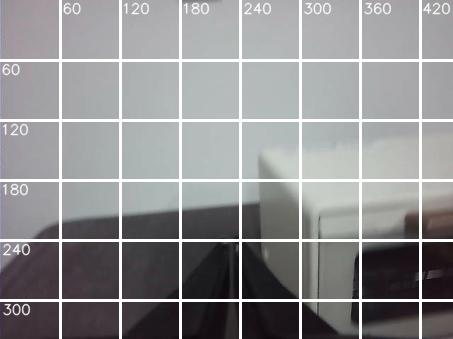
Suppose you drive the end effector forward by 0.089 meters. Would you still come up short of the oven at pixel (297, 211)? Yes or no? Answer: Yes.
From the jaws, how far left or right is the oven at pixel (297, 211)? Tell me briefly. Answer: It comes to 0.060 meters right.
